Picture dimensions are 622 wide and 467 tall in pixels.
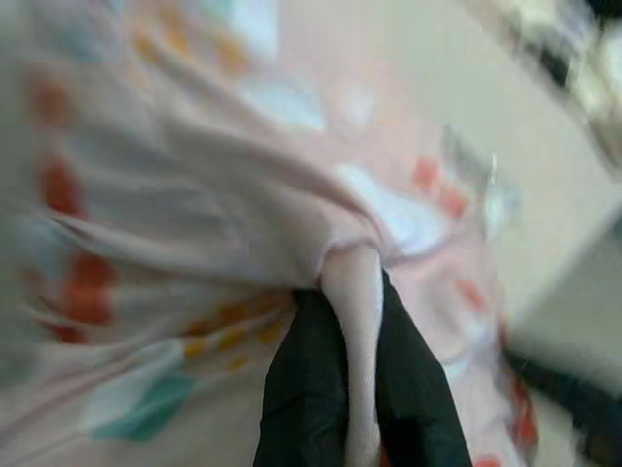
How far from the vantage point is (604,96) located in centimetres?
88.3

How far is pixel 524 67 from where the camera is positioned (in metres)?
0.856

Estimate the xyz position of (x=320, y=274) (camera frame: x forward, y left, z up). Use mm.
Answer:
(80, -1, -8)

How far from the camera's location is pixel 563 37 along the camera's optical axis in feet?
3.062

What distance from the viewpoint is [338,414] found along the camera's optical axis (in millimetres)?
60

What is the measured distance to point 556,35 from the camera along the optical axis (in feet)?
3.041

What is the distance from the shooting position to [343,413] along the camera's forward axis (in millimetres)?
62

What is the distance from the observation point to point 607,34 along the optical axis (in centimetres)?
92.5

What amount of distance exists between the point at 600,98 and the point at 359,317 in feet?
3.523

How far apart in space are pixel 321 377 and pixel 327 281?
19mm

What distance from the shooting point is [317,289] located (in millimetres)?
80

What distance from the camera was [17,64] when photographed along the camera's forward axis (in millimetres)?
142

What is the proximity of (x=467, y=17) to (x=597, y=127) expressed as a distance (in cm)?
38.1

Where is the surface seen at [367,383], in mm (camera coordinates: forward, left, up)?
(65, -9, -25)

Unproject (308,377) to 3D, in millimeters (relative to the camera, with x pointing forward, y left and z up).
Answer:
(63, 1, -23)
